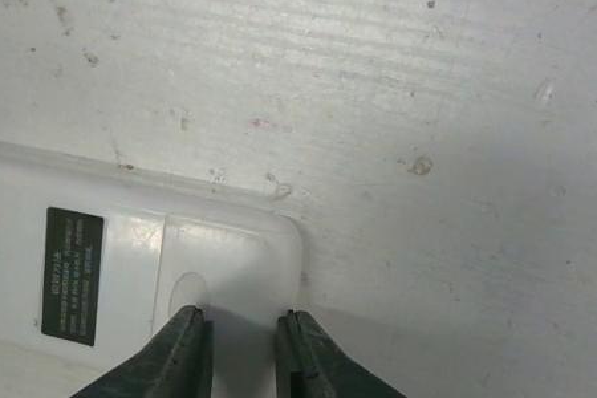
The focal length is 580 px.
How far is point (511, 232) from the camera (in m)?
0.145
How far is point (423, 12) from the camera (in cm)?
14.0
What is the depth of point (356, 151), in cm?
15.0
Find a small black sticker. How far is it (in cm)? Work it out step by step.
Pixel: (73, 239)
Endpoints: (68, 339), (75, 213)
Apparent span = √((75 - 68)² + (339 - 213)²) = 126 px
Actual span ≈ 3.6 cm
Distance from the camera = focal length · actual span / apparent span = 580 · 3.6 / 126 = 16.6 cm
